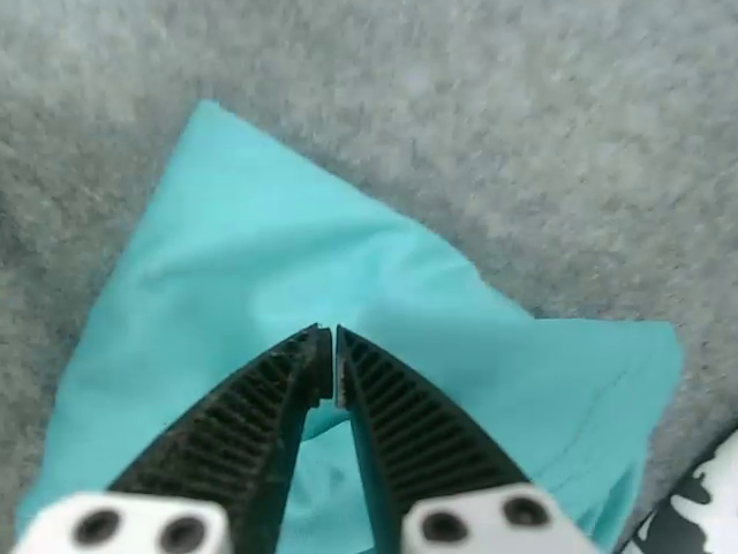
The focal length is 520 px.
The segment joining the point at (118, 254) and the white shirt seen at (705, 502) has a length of 21.1 centimetres.
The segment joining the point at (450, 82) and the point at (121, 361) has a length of 12.3 centimetres.
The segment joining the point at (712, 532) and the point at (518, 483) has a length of 14.6 centimetres.
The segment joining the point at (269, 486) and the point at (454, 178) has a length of 10.8 centimetres.
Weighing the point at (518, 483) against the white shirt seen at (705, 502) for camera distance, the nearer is the point at (518, 483).
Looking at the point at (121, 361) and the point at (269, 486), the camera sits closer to the point at (269, 486).
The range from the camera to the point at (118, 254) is 16.6 centimetres.
